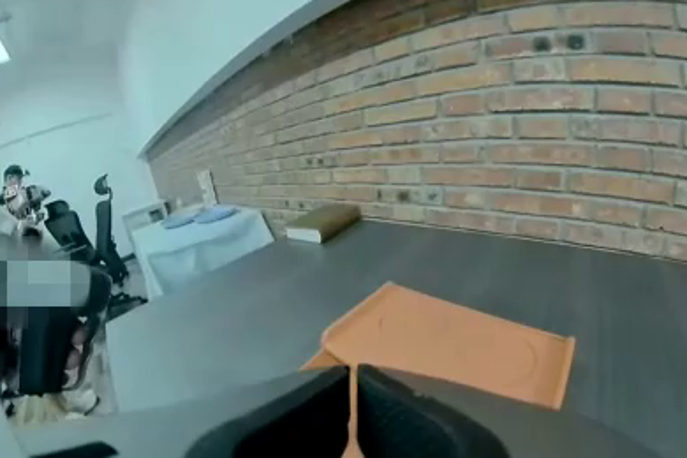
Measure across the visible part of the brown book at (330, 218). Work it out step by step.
Physical span ≈ 23.4 cm
Endpoints: (292, 238), (356, 206)
Span in pixels = √((356 − 292)² + (238 − 206)²) = 72 px
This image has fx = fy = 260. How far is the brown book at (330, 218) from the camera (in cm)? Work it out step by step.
Distance = focal length × physical span / span in pixels = 260 × 23.4 / 72 = 84.5 cm
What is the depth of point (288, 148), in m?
1.009
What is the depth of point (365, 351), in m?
0.272
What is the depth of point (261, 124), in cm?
106.1
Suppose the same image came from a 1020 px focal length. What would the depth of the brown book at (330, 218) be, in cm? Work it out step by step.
Distance = focal length × physical span / span in pixels = 1020 × 23.4 / 72 = 331.5 cm
